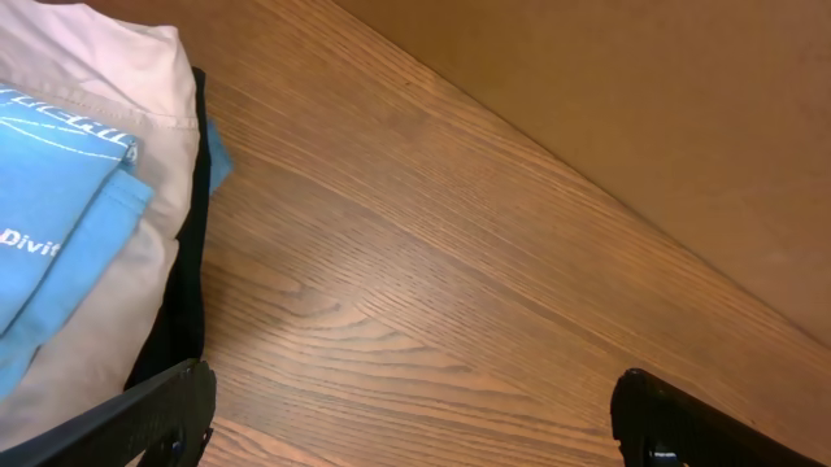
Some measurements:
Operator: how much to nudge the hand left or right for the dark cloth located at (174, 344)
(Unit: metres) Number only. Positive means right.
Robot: -0.162
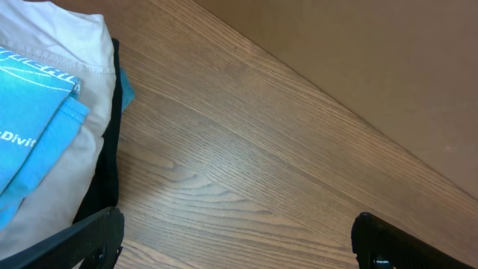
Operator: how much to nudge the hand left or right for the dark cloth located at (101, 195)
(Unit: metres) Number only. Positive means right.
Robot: -0.161
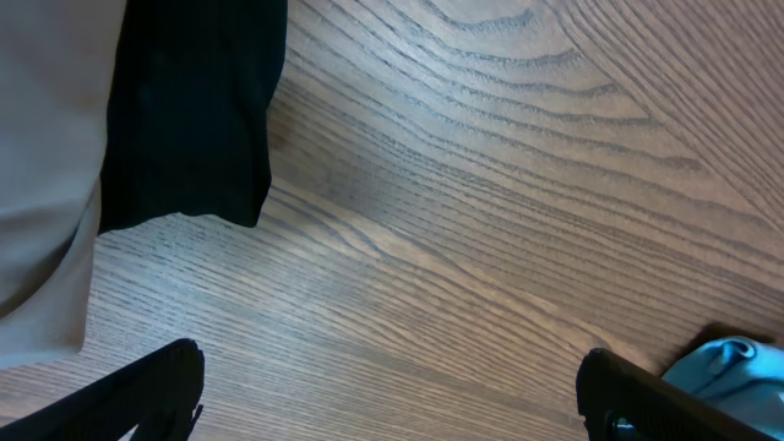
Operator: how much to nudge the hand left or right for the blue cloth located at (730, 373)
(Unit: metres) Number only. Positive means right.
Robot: 0.243
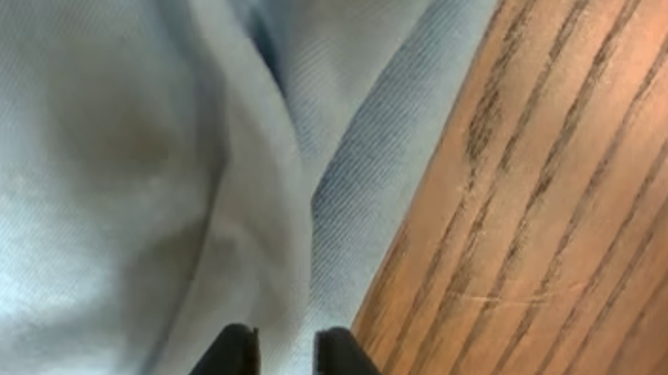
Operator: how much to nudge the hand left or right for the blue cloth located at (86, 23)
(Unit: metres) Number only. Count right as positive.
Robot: -0.039
